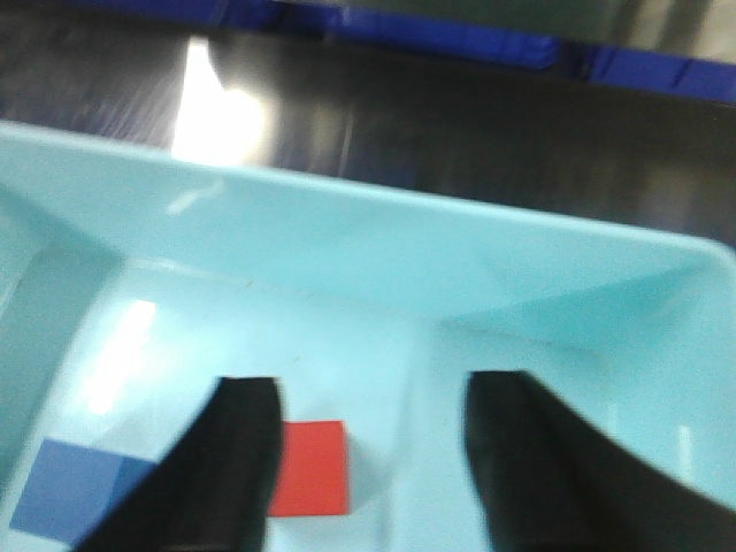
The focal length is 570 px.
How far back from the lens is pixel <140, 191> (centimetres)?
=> 23.6 cm
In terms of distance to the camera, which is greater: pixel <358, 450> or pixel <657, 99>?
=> Pixel <657, 99>
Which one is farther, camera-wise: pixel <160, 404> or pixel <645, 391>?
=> Pixel <160, 404>
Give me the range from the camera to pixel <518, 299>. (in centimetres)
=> 25.4 cm
